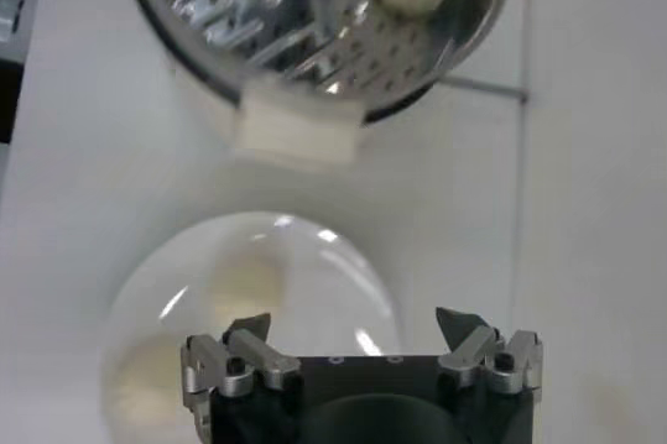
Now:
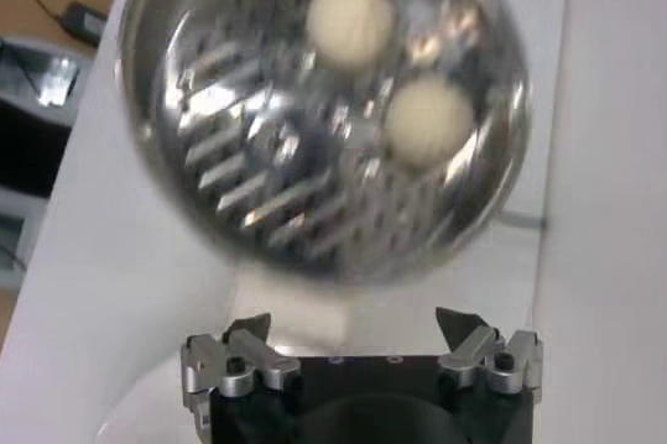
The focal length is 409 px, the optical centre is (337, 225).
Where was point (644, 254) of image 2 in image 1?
[622, 94]
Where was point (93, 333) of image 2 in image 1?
[88, 224]
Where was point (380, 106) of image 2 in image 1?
out of view
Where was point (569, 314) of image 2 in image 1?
[554, 174]
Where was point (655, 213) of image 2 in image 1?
[631, 53]
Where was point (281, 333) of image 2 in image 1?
[292, 154]
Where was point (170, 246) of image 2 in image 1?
[157, 134]
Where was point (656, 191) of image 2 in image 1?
[632, 32]
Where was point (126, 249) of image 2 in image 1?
[112, 138]
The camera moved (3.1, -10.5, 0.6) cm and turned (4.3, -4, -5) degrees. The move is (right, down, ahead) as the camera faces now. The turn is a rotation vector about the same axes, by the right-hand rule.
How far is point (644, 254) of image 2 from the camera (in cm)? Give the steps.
In image 1: (622, 94)
Lens distortion: small
With the camera's turn undone = (622, 94) rotated by (-4.3, 4, 5) degrees = (670, 148)
Disparity in y = 148 - 254 = -106 px
Pixels from centre = 148 - 225 = -77 px
Depth = (focal length * move down - pixels from centre * move ahead) / disparity = (409 * (-10.5) - (-77) * 0.6) / (-106) = (-4294.5 - (-46.2)) / (-106) = -4248.3 / (-106) = 40.1 cm
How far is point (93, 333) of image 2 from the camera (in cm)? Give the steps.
In image 1: (88, 224)
Lens distortion: small
With the camera's turn undone = (88, 224) rotated by (-4.3, 4, 5) degrees = (125, 234)
Disparity in y = 234 - 333 = -99 px
Pixels from centre = 234 - 225 = 9 px
Depth = (focal length * move down - pixels from centre * move ahead) / disparity = (409 * (-10.5) - 9 * 0.6) / (-99) = (-4294.5 - 5.4) / (-99) = -4299.9 / (-99) = 43.4 cm
